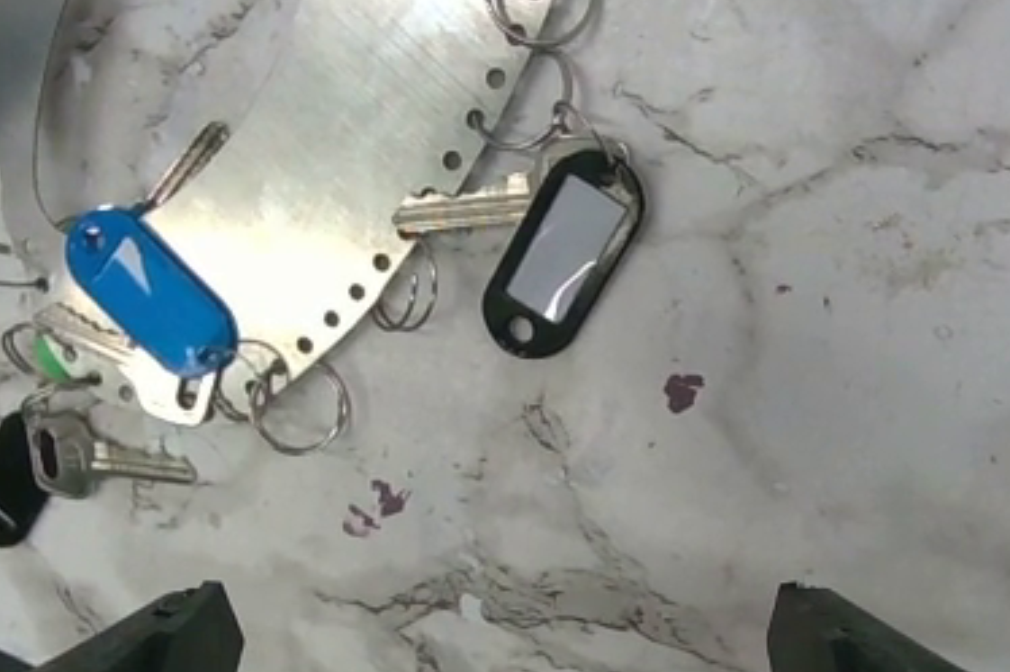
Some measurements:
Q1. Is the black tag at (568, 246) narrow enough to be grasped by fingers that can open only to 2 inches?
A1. yes

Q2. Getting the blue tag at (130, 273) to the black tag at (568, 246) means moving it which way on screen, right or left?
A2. right

